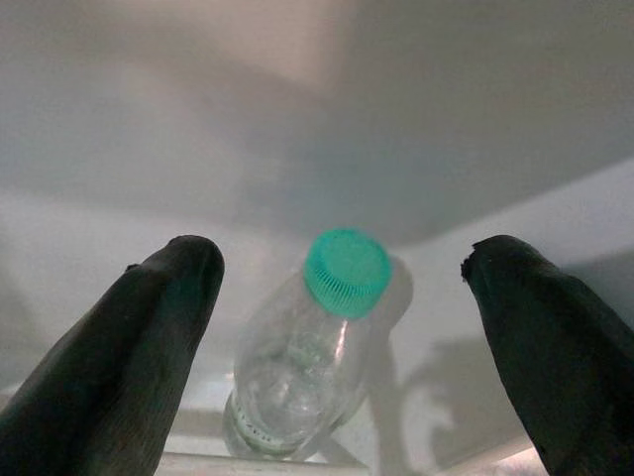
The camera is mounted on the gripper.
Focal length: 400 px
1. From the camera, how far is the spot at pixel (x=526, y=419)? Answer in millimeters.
80 mm
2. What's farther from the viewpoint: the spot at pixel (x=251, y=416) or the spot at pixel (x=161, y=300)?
The spot at pixel (x=251, y=416)
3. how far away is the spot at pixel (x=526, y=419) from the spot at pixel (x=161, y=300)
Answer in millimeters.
74 mm
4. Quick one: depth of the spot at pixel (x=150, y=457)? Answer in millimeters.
72 mm
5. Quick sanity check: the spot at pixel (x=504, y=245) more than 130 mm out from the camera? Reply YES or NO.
NO
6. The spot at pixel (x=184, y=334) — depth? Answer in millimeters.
82 mm
